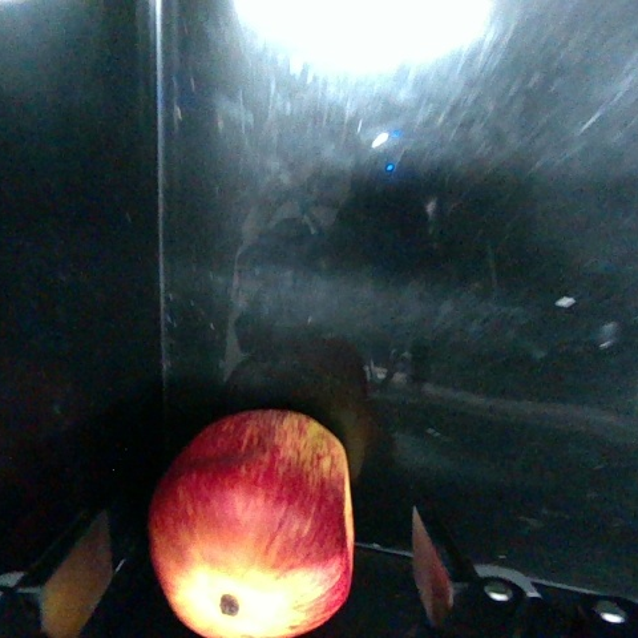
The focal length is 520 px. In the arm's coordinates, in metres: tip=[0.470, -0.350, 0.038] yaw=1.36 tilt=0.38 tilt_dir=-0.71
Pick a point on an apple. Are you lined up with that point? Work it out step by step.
Apple: pixel (251, 524)
Where the gripper would land: (264, 519)
Offset right in the image ≈ 0.000 m
Offset up in the image ≈ 0.010 m
Image right, in the arm's axes = (cos(yaw), sin(yaw)) = (cos(1.36), sin(1.36)) = (0.209, 0.978)
Image up, in the arm's axes = (-sin(yaw), cos(yaw)) = (-0.978, 0.209)
Move = offset right * image right + offset up * image up = 0.000 * (0.209, 0.978) + 0.010 * (-0.978, 0.209) = (-0.010, 0.002) m
Target = tip + move = (0.470, -0.350) + (-0.010, 0.002) = (0.460, -0.348) m
Distance to move = sqrt((-0.010)^2 + 0.002^2) = 0.010 m
Lined up (within 0.02 m)? 0.010 < 0.02, so yes
